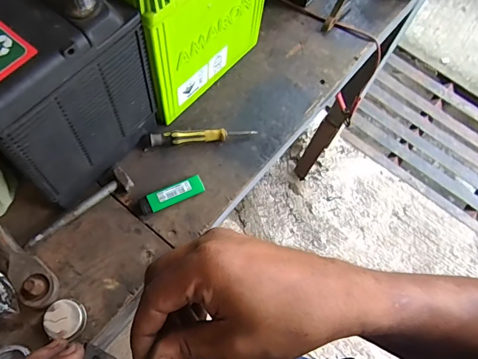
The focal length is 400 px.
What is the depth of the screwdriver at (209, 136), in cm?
51.1
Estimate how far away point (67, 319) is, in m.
0.421
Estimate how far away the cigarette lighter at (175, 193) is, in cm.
48.2
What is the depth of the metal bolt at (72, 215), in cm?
47.1
